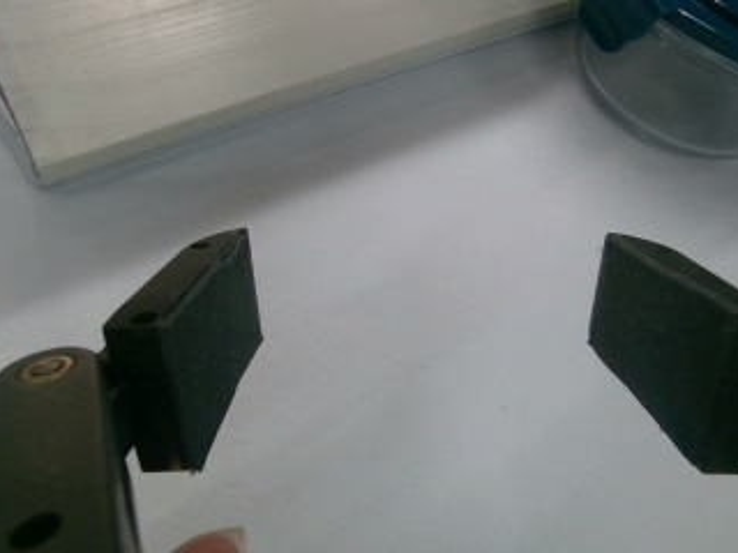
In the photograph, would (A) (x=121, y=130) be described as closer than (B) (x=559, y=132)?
Yes

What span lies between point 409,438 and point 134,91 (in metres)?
0.17

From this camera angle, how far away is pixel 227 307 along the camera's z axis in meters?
0.10

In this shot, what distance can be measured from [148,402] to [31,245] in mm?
140

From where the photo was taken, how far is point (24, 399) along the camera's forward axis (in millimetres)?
66

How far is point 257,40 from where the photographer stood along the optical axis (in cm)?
22.8

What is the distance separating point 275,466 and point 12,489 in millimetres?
111

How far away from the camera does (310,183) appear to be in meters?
0.21

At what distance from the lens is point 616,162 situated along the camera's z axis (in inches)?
9.47

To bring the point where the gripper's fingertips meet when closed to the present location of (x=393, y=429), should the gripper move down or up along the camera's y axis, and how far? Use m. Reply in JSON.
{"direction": "down", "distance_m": 0.045}

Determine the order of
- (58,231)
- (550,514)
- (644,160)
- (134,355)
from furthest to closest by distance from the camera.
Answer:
(644,160) > (58,231) > (550,514) > (134,355)

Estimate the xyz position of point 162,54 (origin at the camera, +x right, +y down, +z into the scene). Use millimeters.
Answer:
(-88, -95, 216)

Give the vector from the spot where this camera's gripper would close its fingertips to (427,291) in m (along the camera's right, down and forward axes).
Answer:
(0.008, -0.001, 0.081)

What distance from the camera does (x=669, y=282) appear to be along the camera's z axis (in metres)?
0.08

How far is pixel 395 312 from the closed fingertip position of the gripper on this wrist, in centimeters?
7.6

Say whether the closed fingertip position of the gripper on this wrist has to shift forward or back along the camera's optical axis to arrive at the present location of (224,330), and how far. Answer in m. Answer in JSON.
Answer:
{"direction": "back", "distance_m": 0.018}

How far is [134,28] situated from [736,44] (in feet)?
0.81

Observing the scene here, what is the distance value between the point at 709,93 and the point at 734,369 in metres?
0.19

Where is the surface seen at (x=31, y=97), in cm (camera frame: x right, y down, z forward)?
(-13.0, -6.9, 19.6)

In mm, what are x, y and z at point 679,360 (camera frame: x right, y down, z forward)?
(52, 14, 82)

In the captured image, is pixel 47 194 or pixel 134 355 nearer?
pixel 134 355

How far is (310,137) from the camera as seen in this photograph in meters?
0.22

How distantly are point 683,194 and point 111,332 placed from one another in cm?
25.5

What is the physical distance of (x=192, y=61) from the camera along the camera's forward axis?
21.6 centimetres

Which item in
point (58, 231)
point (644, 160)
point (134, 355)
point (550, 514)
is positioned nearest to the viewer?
point (134, 355)

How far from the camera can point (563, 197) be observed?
22.6 cm

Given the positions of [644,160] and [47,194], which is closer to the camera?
[47,194]
